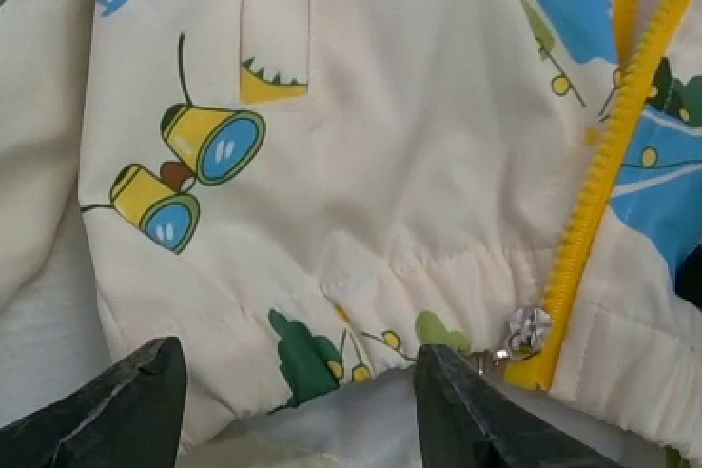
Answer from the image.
> Does the yellow zip at (602, 183) lie on the left-hand or right-hand side of the gripper? Return JSON.
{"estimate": "right"}
> How far is the yellow zip at (602, 183) beyond where the jaws currently end, along the gripper axis? Use centimetres. Return JSON.
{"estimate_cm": 5.5}
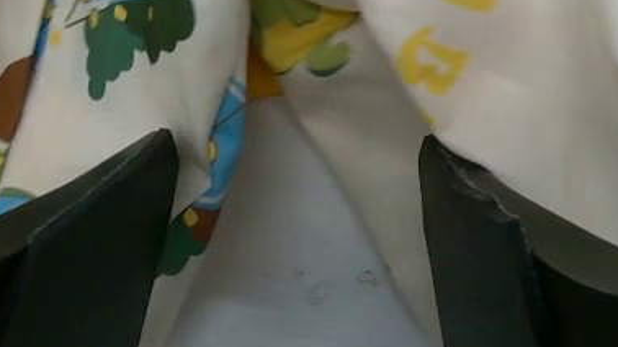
> Does the jacket at (535, 7) lie on the left-hand or right-hand side of the gripper? Return JSON.
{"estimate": "right"}
> How far is the jacket at (535, 7) beyond where the jaws currently end, along the gripper axis? Use centimetres. Return JSON.
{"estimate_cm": 0.7}
